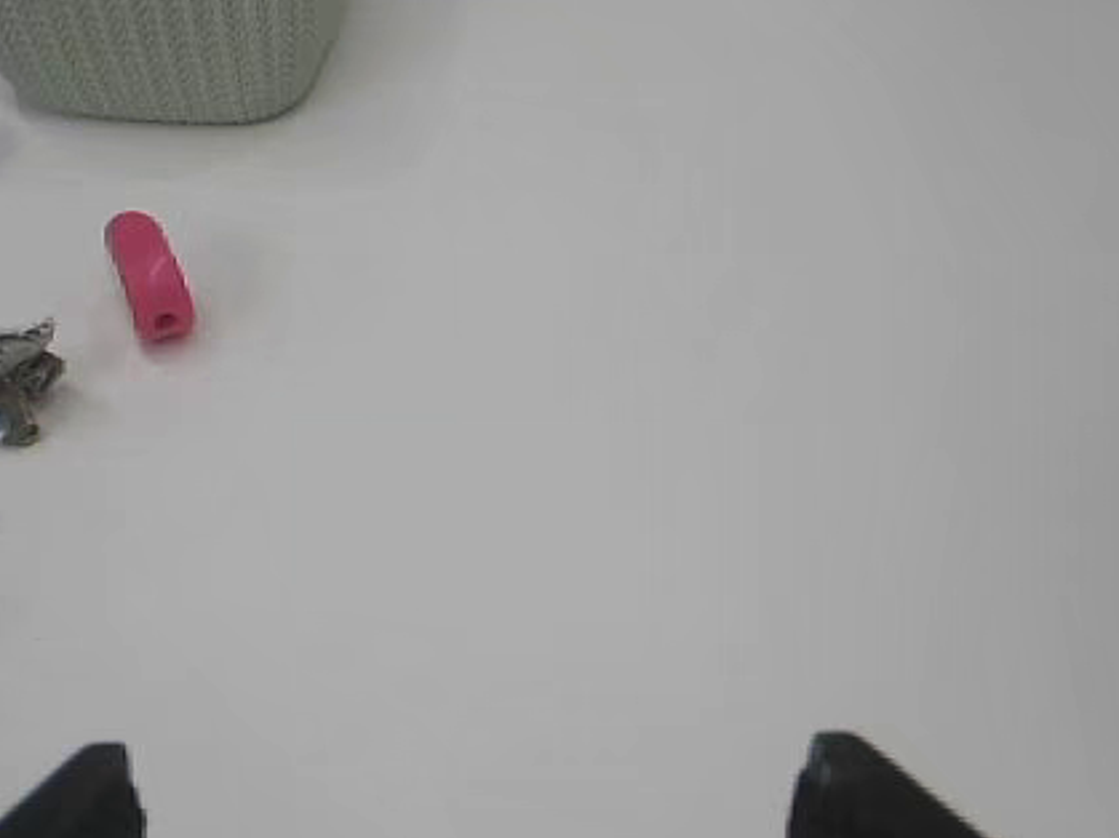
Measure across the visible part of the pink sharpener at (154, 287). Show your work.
Real size ~ 4.5 cm
Opposite edges: (129, 213), (173, 344)
Size in the image = sqrt((173 - 129)**2 + (344 - 213)**2) = 138 px
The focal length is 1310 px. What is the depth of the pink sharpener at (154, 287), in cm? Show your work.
Depth = focal length * real size / size in the image = 1310 * 4.5 / 138 = 42.7 cm
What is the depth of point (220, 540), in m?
0.401
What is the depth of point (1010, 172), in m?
0.508
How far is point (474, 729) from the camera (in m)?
0.363
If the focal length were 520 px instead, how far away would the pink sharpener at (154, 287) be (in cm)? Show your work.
Depth = focal length * real size / size in the image = 520 * 4.5 / 138 = 17.0 cm
